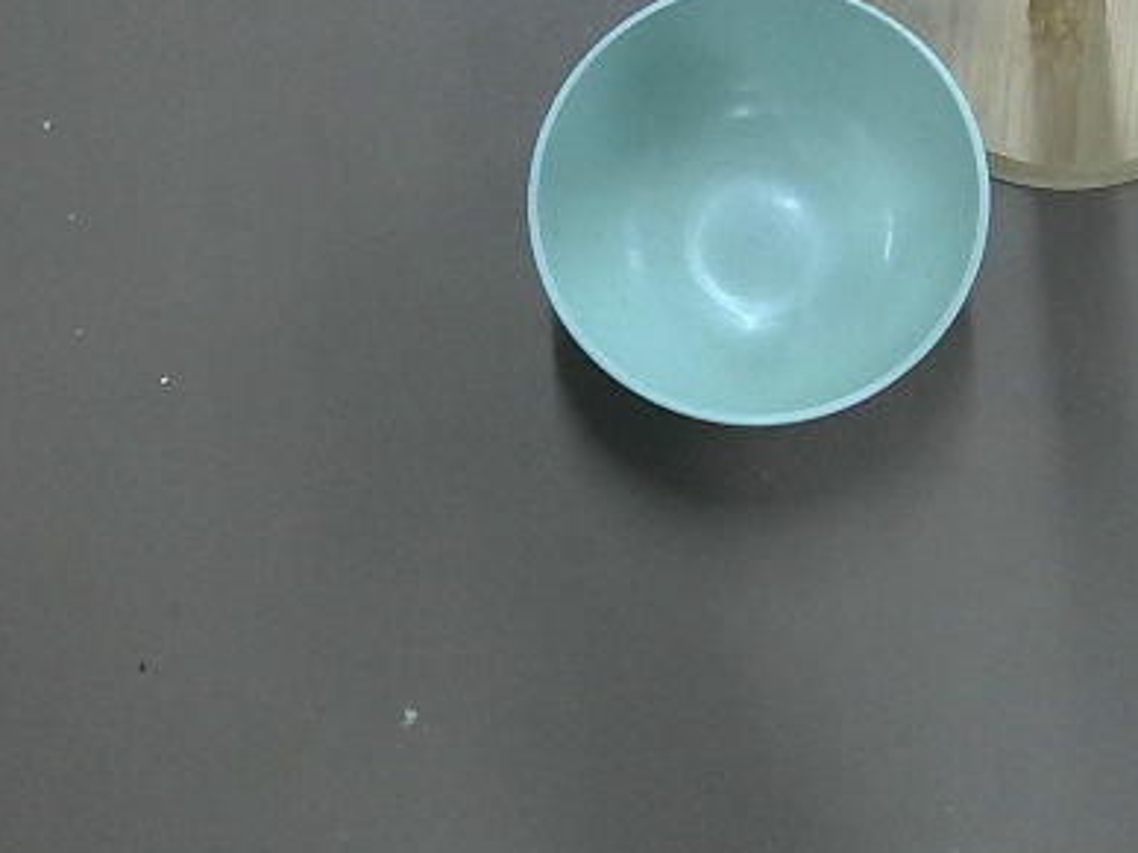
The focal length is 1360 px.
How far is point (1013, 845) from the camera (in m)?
0.410
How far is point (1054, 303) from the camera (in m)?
0.440
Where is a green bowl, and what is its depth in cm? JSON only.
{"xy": [755, 197], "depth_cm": 44.1}
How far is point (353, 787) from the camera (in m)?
0.424
